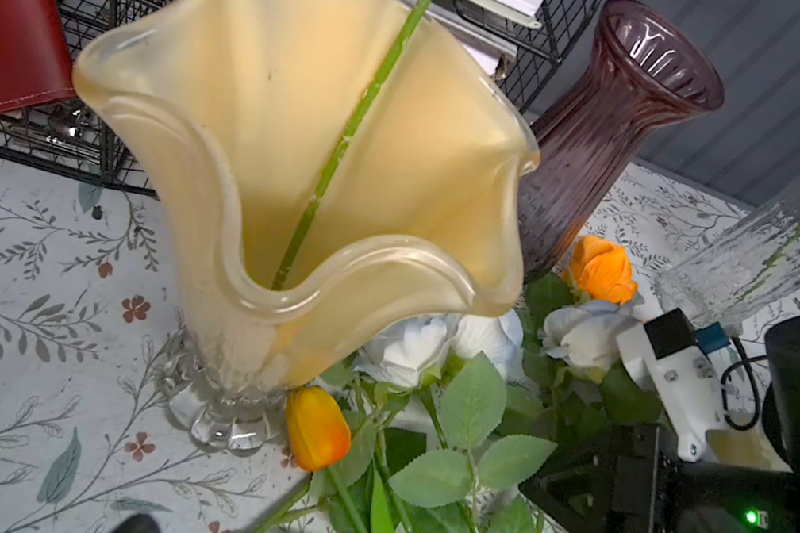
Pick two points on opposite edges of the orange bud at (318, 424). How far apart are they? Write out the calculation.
True size ≈ 3.2 cm
Endpoints: (289, 437), (343, 414)
Apparent size = √((343 - 289)² + (437 - 414)²) = 59 px
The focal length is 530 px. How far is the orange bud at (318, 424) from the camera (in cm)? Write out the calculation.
Distance from the camera = focal length × true size / apparent size = 530 × 3.2 / 59 = 28.7 cm
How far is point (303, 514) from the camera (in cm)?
30.8
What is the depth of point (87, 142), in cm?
36.8
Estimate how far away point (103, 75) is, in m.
0.14
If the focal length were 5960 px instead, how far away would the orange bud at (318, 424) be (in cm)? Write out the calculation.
Distance from the camera = focal length × true size / apparent size = 5960 × 3.2 / 59 = 323.3 cm
